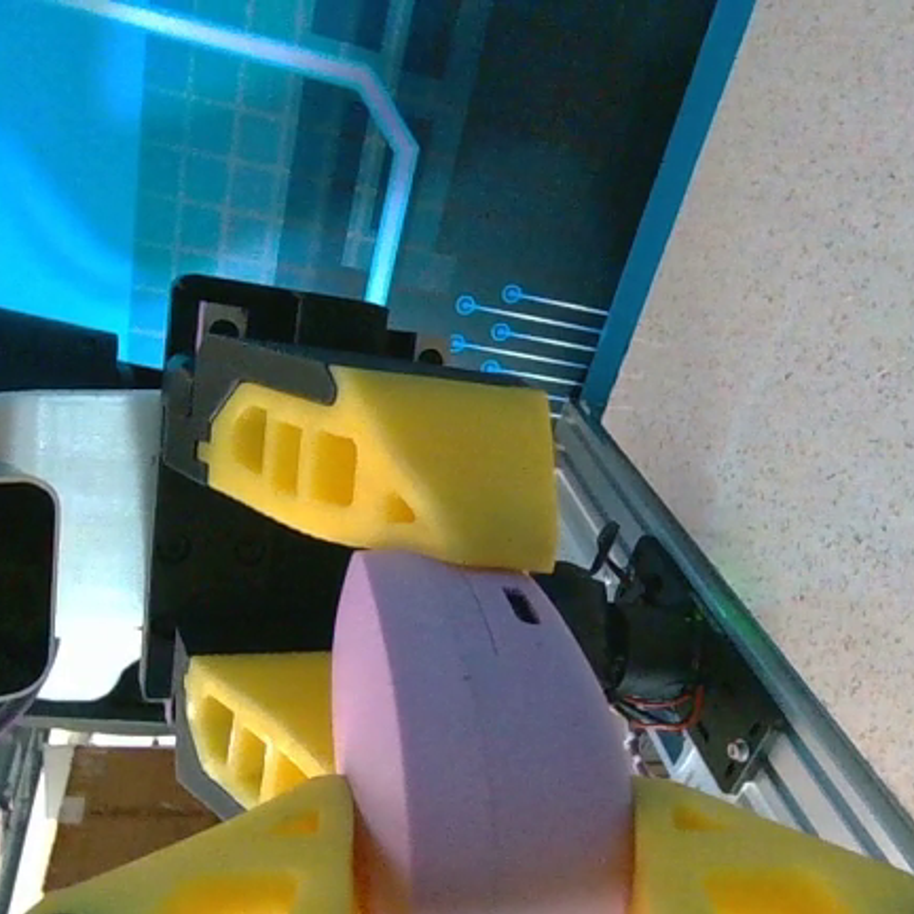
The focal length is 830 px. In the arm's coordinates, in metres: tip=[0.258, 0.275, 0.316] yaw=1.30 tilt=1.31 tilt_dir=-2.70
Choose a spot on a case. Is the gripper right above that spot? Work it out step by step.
Case: pixel (481, 741)
Where the gripper would land: right of the image
Error right in the image ≈ 0.016 m, after correcting for the viewing angle (in raw pixels, the point is left of the landing spot)
Error up in the image ≈ 0.007 m
Image right, in the arm's axes = (cos(yaw), sin(yaw)) = (cos(1.30), sin(1.30)) = (0.267, 0.964)
Image up, in the arm's axes = (-sin(yaw), cos(yaw)) = (-0.964, 0.267)
Move = error right · image right + error up · image up = 0.016 · (0.267, 0.964) + 0.007 · (-0.964, 0.267) = (-0.002, 0.017) m
Target = tip + move = (0.258, 0.275) + (-0.002, 0.017) = (0.256, 0.292) m
Length of the move = √((-0.002)² + 0.017²) = 0.017 m
Lined up (within 0.02 m)? 0.017 < 0.02, so yes
